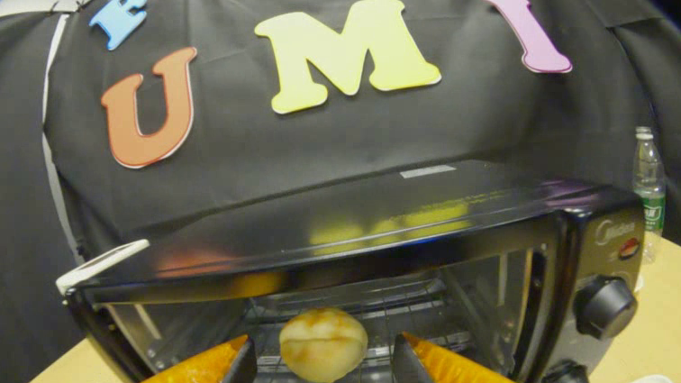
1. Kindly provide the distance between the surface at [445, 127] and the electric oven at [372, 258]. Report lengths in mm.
Roughly 499 mm
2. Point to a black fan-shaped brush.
Black fan-shaped brush not visible
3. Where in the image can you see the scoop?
Scoop not visible
